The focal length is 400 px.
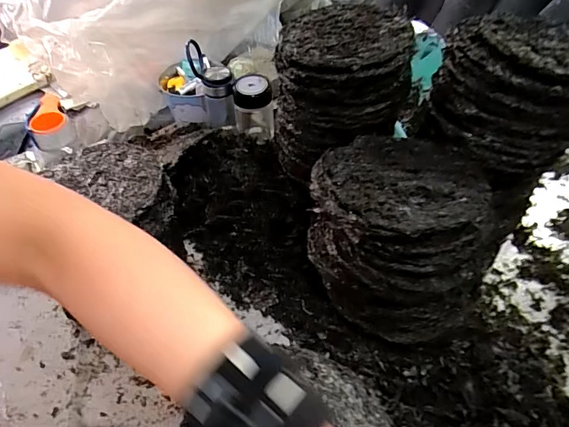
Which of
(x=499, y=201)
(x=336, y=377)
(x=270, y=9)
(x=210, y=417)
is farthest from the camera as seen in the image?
(x=270, y=9)

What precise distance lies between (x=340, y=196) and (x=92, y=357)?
453 mm

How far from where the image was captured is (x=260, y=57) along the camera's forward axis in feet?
3.244

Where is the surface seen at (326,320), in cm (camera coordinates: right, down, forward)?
(6.3, 16.4, 61.9)

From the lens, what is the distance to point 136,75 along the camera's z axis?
910 mm

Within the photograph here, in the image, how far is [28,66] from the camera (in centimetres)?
104.6

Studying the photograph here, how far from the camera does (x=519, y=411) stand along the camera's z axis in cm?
50.4

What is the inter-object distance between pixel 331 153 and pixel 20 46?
3.579ft

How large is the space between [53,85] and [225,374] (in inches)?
44.27

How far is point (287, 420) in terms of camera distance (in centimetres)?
20.8

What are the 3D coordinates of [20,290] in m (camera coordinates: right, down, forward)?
(-0.461, 0.135, 0.670)

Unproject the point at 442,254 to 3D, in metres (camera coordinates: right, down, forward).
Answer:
(0.182, 0.047, 0.478)

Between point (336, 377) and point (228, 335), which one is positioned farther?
point (336, 377)

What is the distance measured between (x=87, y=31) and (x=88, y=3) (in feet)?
1.373

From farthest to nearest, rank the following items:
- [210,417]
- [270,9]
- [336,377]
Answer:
[270,9], [336,377], [210,417]

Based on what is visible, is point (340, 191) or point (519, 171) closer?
point (340, 191)

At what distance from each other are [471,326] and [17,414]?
2.216ft

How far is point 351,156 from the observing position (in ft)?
1.860

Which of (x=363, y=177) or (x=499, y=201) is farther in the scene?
(x=499, y=201)

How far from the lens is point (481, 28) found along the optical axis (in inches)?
22.51

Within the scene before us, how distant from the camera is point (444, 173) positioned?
52.9 centimetres

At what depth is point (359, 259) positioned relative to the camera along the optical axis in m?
0.517

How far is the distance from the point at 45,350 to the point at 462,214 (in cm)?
63.4
